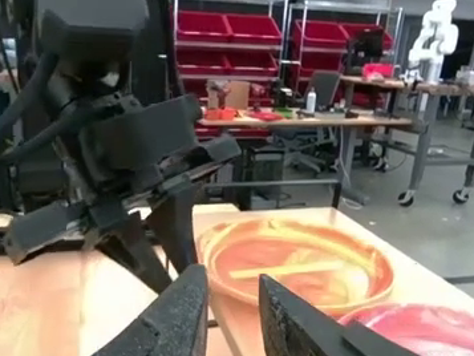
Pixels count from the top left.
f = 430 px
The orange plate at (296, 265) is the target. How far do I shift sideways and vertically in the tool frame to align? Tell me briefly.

You'd move 82 mm right and 115 mm down.

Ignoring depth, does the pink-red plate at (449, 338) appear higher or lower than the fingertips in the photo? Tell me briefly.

The pink-red plate at (449, 338) is lower in the photo.

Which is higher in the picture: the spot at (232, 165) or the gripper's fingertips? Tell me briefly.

In the picture, the spot at (232, 165) appears higher than the gripper's fingertips.

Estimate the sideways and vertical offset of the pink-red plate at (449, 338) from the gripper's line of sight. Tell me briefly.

152 mm right and 111 mm down, roughly.

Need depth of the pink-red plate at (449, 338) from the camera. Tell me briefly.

The depth is 262 mm.

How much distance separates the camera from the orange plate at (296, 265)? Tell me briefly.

About 358 mm from the camera.

